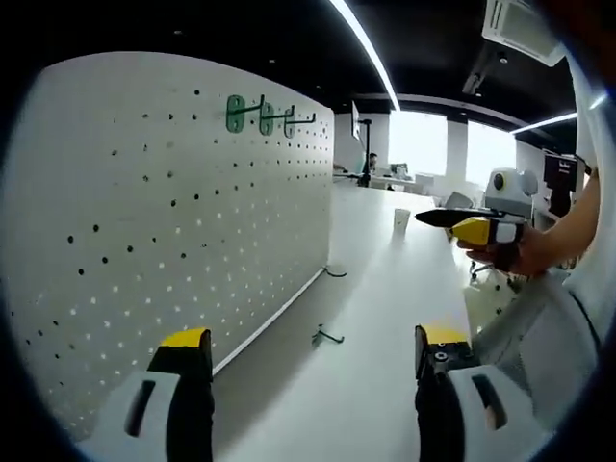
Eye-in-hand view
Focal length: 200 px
additional distance pixel x=346, y=195 beyond pixel x=284, y=313 - 1.099 meters.
farthest of pixel x=412, y=125 and pixel x=296, y=202 - Pixel x=412, y=125.
pixel x=365, y=311 distance from pixel x=432, y=359 - 0.305 meters.
